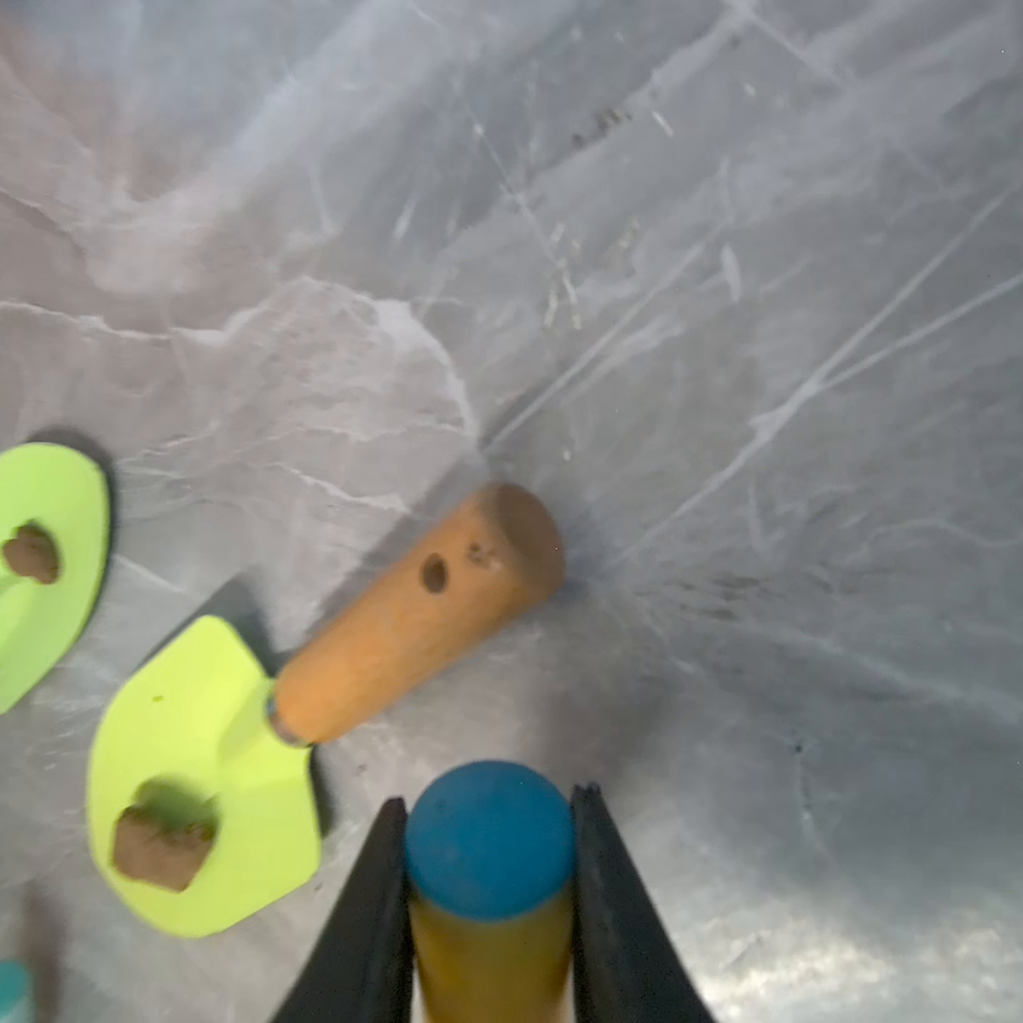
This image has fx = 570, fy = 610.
(1) Would moving the pale-green hand trowel @ (x=16, y=548) a bit to the left, as the camera sees it, bring it sideways closer to the blue end cap @ (x=488, y=825)?
Solution: no
(2) In OpenGL-style texture coordinates with v = 0 at the bottom of the image, which has the smaller v, the blue end cap @ (x=488, y=825) or the pale-green hand trowel @ (x=16, y=548)?
Solution: the blue end cap
(3) If only the right half of the picture were kept, would the pale-green hand trowel @ (x=16, y=548) be cropped out?
Solution: yes
